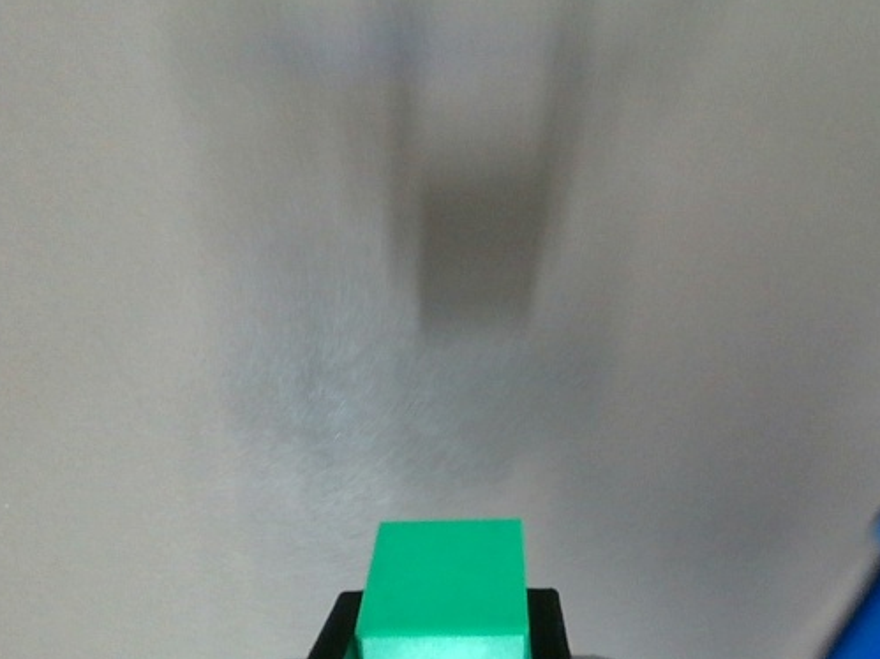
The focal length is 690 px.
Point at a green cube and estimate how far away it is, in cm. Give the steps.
Location: (445, 649)
Edge pixels: (357, 635), (528, 629)
Size in the image = √((528 - 357)² + (635 - 629)²) = 171 px
Physical size ≈ 3.4 cm
Depth = focal length × physical size / size in the image = 690 × 3.4 / 171 = 13.7 cm
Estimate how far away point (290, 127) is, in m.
0.186
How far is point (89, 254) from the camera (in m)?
0.199
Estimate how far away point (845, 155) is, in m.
0.205
